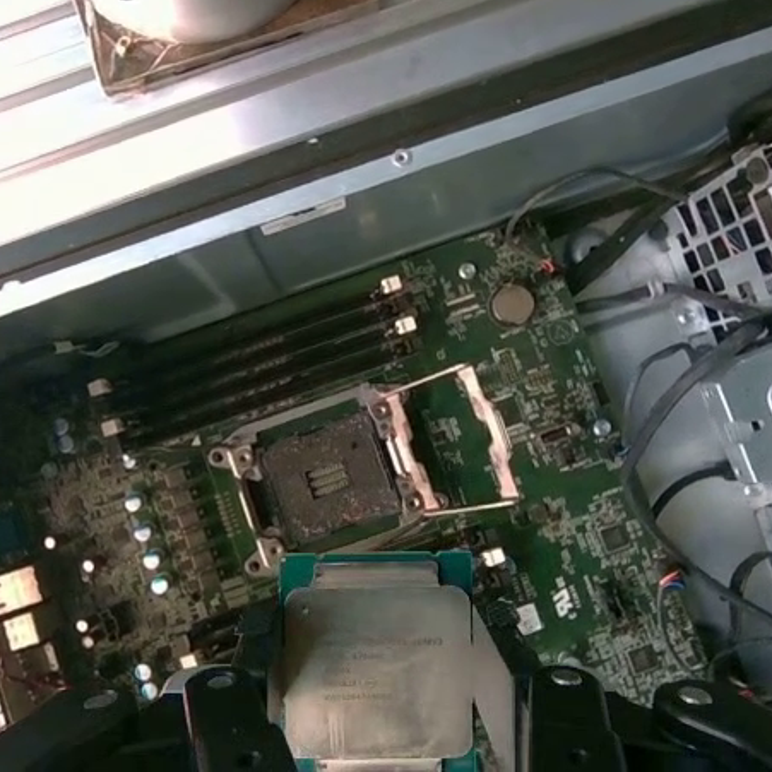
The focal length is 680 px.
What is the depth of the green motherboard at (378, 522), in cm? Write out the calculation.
Real span ≈ 27.7 cm
Endpoints: (64, 617), (620, 450)
Apparent span = √((620 - 64)² + (617 - 450)²) = 581 px
Distance = focal length × real span / apparent span = 680 × 27.7 / 581 = 32.4 cm
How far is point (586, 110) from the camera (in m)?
0.190
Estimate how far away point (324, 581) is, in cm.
15.9
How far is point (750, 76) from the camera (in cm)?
24.8
